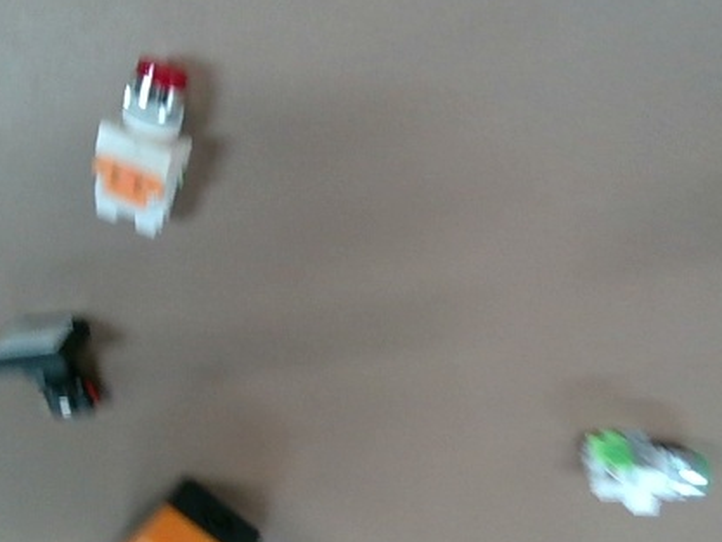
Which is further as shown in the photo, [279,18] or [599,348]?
[599,348]

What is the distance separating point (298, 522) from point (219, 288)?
175 mm

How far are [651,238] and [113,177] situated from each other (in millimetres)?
274

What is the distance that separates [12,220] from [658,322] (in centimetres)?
36.5

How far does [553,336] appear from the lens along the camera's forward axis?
1.214 ft

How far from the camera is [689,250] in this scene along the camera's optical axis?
34.2 cm

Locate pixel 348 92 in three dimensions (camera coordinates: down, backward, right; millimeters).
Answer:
(-87, -337, -6)

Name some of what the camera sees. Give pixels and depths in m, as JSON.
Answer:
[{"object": "black-bodied button", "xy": [45, 364], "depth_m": 0.380}]

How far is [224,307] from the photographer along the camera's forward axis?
391 mm

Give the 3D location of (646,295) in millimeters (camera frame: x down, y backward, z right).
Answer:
(13, -354, 153)

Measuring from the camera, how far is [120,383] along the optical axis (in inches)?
16.58

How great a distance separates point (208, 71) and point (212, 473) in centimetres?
25.3

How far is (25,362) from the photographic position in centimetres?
38.1

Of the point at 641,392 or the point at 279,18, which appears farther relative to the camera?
the point at 641,392

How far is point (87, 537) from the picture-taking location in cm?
47.7

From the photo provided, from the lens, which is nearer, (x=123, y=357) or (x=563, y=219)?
(x=563, y=219)

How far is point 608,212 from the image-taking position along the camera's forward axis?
0.340 meters

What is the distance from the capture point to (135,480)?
450 millimetres
